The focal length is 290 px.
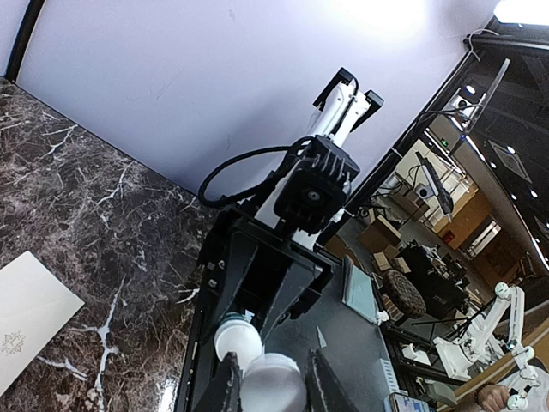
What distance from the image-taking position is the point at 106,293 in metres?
0.345

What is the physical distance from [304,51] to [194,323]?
0.581 metres

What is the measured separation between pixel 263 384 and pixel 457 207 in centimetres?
504.1

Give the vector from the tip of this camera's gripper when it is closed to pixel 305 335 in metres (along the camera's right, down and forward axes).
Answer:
(0.071, 0.191, 0.433)

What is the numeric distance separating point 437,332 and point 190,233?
3368 millimetres

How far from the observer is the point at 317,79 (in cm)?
61.9

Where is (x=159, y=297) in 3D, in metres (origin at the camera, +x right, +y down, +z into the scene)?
(-0.159, 0.133, 0.400)

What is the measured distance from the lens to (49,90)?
60.1 centimetres

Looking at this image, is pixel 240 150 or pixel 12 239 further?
pixel 240 150

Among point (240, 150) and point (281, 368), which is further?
point (240, 150)

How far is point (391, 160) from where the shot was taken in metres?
0.693

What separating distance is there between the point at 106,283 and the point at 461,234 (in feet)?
16.116

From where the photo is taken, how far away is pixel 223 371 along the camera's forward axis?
7.7 cm

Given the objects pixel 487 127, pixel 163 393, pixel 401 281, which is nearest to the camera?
pixel 163 393

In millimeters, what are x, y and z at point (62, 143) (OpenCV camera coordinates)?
(-425, -131, 499)

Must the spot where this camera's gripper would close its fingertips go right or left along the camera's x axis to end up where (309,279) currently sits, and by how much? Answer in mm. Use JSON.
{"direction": "right", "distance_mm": 27}

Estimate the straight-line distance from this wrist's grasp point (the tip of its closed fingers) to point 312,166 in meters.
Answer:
0.111

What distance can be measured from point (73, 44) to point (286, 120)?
0.583m

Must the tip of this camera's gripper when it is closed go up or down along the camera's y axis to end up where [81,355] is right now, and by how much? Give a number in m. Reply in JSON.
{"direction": "down", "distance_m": 0.115}

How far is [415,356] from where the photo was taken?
0.658 meters

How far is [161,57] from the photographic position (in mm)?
587

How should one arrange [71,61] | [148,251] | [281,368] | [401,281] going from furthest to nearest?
1. [401,281]
2. [71,61]
3. [148,251]
4. [281,368]

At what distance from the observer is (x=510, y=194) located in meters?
3.600

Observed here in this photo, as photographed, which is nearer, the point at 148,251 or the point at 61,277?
the point at 61,277

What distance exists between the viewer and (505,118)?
10.872 feet

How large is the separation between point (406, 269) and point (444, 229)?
155.0 centimetres

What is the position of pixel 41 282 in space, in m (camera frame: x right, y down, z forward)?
(-0.282, 0.095, 0.285)
